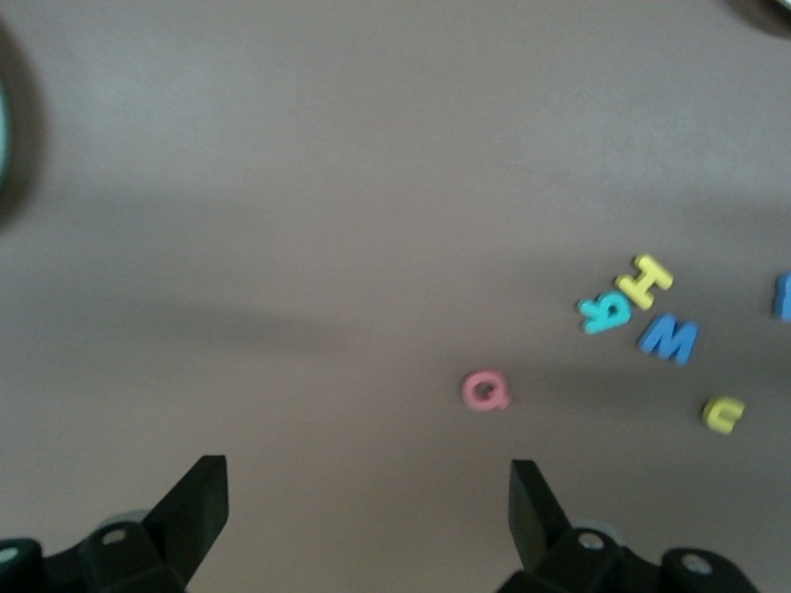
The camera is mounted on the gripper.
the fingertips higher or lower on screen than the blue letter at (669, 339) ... Lower.
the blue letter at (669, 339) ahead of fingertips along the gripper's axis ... 20.6cm.
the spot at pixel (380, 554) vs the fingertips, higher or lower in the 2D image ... Lower.
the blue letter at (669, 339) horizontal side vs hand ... Right.
